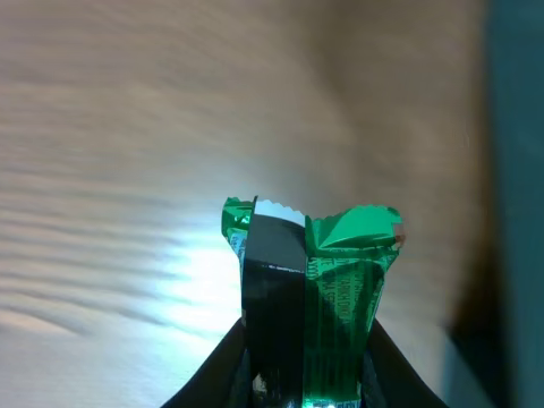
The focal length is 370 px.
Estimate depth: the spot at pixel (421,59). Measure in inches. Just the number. 6.7
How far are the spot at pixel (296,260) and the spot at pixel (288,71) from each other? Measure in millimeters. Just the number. 126
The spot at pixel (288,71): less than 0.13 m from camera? No.
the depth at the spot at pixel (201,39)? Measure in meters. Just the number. 0.177
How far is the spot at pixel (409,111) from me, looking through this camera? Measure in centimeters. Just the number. 17.6
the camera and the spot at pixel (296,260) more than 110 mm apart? No.
